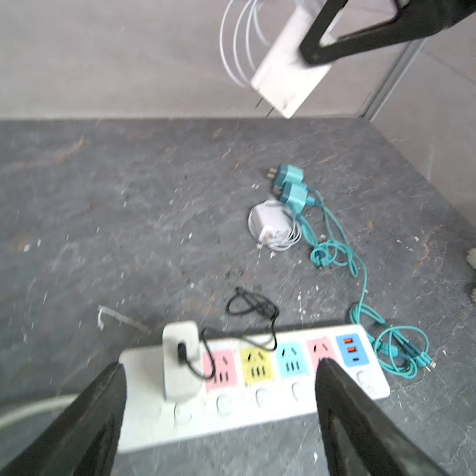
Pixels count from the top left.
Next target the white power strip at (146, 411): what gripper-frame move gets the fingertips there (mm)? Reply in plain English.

70 mm left, 170 mm down and 89 mm forward in the gripper frame.

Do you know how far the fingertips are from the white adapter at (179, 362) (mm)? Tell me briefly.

Close to 150 mm.

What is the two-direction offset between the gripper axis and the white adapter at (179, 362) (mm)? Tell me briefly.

You'd move 35 mm left and 112 mm down.

